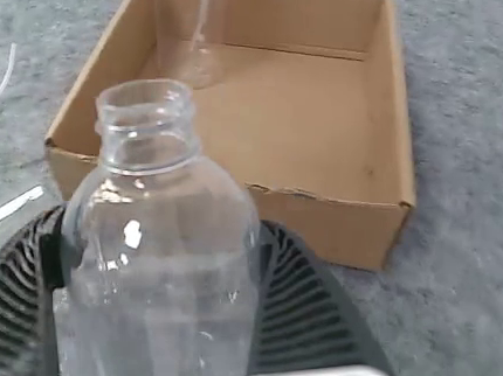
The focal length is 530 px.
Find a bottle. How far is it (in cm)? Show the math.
Pixel: (159, 257)
Edge pixels: (62, 238), (257, 238)
Size in the image = 257 − 62 = 195 px
Physical size ≈ 4.2 cm
Depth = focal length × physical size / size in the image = 530 × 4.2 / 195 = 11.4 cm
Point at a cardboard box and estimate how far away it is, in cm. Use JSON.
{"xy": [305, 116], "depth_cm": 31.2}
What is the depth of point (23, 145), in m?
0.303
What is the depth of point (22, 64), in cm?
35.5
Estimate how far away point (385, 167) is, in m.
0.244
